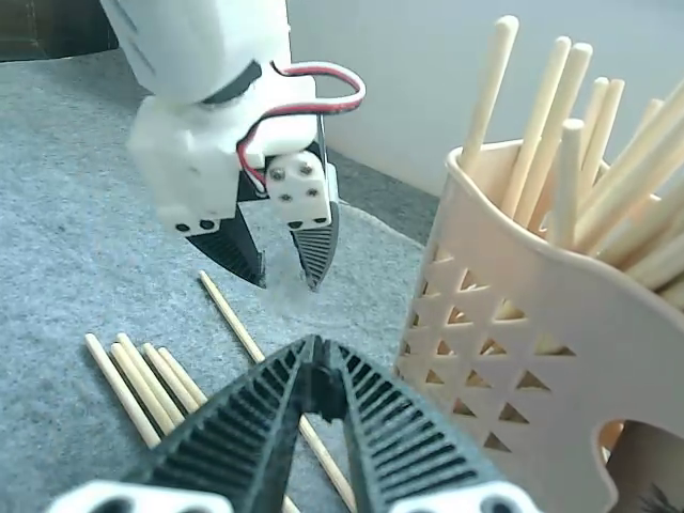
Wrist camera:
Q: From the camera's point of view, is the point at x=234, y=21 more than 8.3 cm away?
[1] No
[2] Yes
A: [2]
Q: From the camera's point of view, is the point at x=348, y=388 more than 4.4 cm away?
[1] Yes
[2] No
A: [1]
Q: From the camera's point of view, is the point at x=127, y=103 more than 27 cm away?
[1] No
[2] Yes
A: [2]
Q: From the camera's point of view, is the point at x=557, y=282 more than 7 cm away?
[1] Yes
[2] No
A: [1]
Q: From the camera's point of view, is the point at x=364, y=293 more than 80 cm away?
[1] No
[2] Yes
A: [1]
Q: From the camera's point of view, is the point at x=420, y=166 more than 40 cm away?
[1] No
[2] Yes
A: [2]
